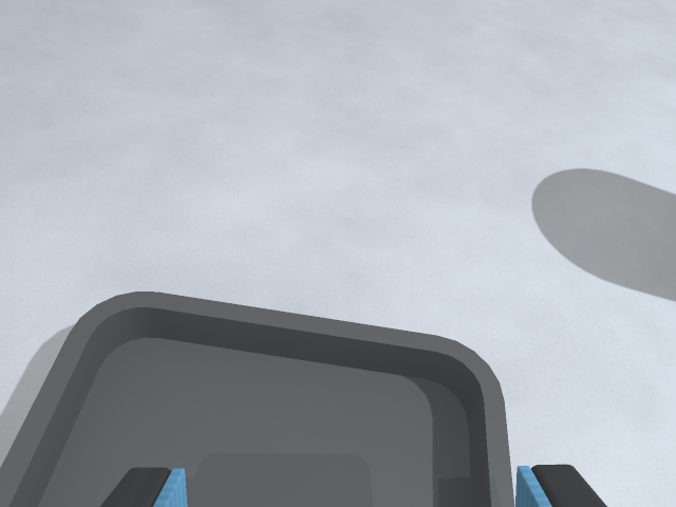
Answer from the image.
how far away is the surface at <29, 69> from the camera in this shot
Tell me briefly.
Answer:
That's 29.3 cm.
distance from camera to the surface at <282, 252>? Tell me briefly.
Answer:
Its depth is about 23.0 cm.
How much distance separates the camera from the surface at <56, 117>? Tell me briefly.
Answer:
The depth is 27.0 cm.
